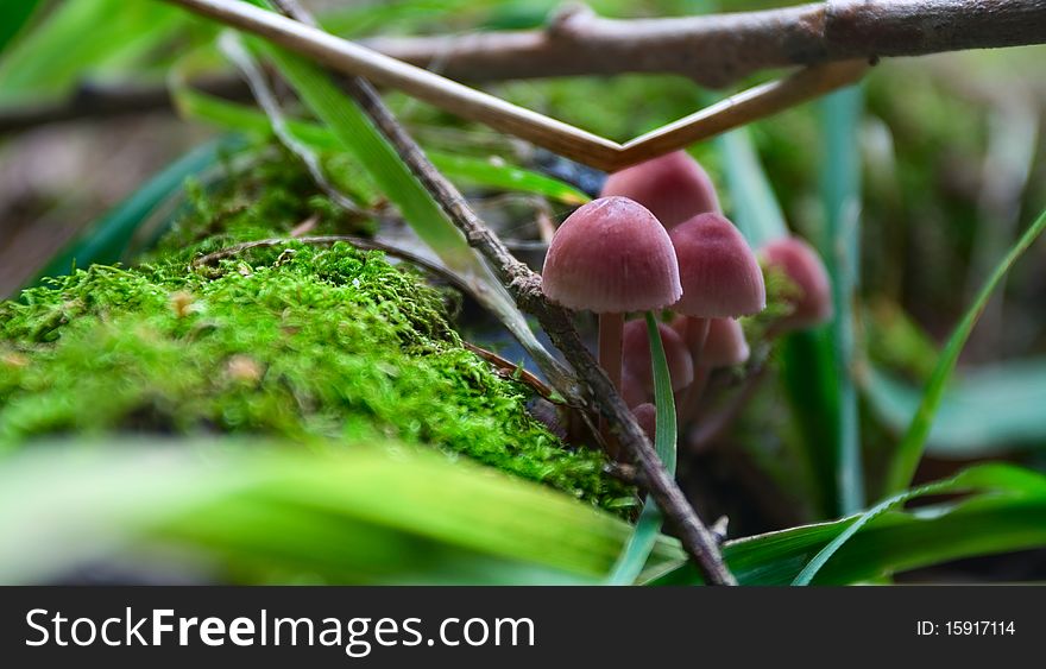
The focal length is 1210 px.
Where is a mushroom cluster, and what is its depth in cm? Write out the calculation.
Pixel: (675, 275)
Endpoints: (559, 229), (813, 324)
Apparent size = √((813 − 559)² + (324 − 229)²) = 271 px
True size ≈ 3.4 cm
Depth = focal length × true size ÷ apparent size = 1210 × 3.4 ÷ 271 = 15.2 cm
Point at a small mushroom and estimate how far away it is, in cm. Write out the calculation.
Pixel: (712, 283)
Endpoints: (686, 418), (719, 214)
Apparent size = √((719 − 686)² + (418 − 214)²) = 207 px
True size ≈ 2.6 cm
Depth = focal length × true size ÷ apparent size = 1210 × 2.6 ÷ 207 = 15.2 cm
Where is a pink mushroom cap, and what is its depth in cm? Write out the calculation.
Pixel: (611, 260)
Endpoints: (546, 257), (676, 263)
Apparent size = √((676 − 546)² + (263 − 257)²) = 130 px
True size ≈ 1.5 cm
Depth = focal length × true size ÷ apparent size = 1210 × 1.5 ÷ 130 = 14.0 cm
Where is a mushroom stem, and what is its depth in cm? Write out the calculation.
Pixel: (611, 364)
Endpoints: (609, 454), (612, 313)
Apparent size = √((612 − 609)² + (454 − 313)²) = 141 px
True size ≈ 1.8 cm
Depth = focal length × true size ÷ apparent size = 1210 × 1.8 ÷ 141 = 15.4 cm
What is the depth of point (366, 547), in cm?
11.7
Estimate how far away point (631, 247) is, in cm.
13.8
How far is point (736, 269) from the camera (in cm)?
15.0
